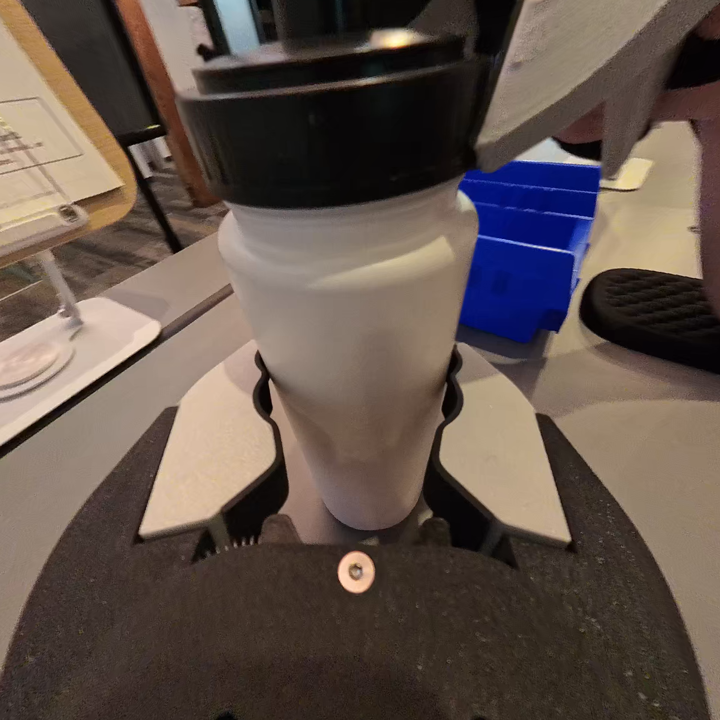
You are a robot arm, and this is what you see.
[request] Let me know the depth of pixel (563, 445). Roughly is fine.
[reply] 3 in
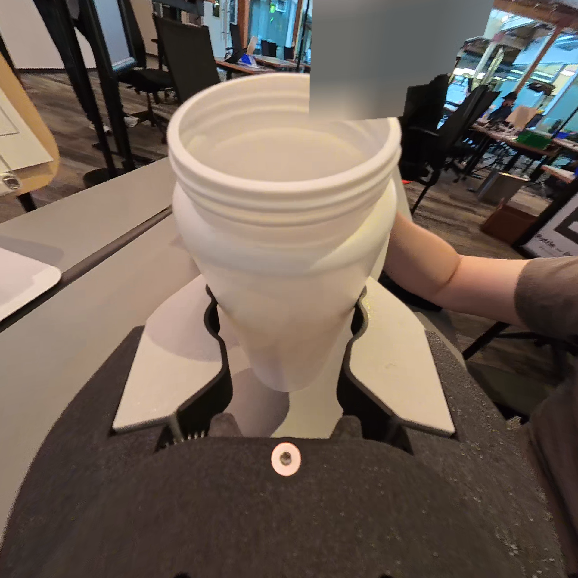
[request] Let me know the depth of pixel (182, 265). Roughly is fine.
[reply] 16 in
